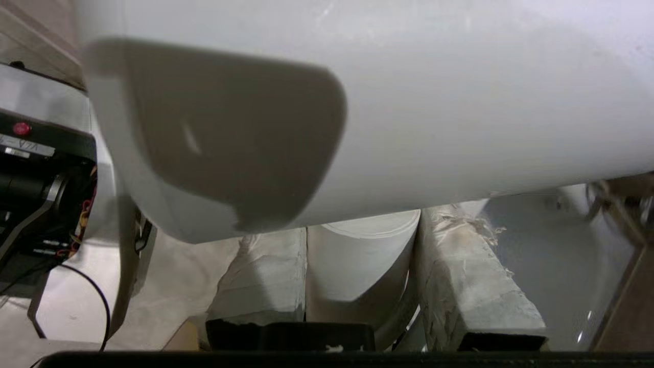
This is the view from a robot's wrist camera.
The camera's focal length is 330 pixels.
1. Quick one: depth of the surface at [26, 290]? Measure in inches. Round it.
About 29 inches
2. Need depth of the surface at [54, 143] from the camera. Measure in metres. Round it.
About 0.72 metres
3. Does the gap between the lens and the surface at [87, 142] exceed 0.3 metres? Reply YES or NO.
YES
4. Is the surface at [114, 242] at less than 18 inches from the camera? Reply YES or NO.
NO
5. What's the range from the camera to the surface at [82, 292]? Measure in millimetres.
About 766 millimetres
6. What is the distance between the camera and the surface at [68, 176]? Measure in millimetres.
About 761 millimetres
